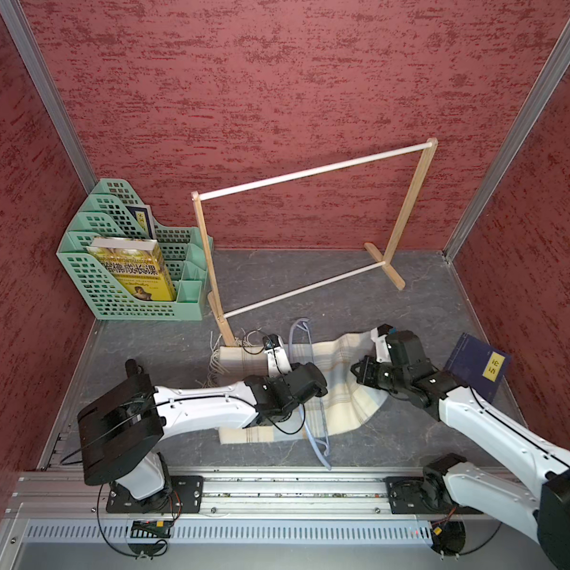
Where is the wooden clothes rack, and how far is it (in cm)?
(385, 258), 116.2 cm
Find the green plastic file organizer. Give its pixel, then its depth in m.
(126, 266), 0.901 m
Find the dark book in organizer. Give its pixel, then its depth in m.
(143, 213), 1.103 m
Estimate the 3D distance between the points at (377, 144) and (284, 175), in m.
0.373
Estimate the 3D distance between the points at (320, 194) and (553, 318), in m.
0.690
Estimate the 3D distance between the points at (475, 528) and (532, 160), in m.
0.887
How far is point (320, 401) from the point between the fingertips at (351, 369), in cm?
11.3
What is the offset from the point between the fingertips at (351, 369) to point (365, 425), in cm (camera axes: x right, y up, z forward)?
2.7, -13.0, -2.9
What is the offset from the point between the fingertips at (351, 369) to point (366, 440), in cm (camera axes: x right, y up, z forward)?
3.0, -16.4, -2.9
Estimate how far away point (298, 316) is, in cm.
105.8
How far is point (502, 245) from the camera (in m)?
1.002
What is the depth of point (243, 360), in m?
0.939
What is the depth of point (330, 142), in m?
0.951
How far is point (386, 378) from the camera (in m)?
0.727
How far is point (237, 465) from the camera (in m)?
0.798
